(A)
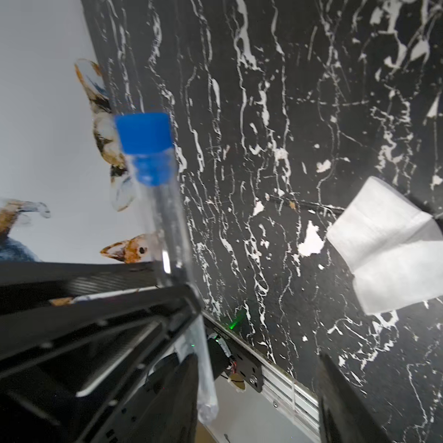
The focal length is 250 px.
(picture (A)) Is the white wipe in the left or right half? Right
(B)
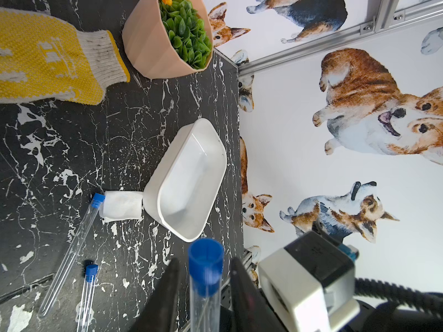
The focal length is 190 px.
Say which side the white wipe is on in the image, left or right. Left
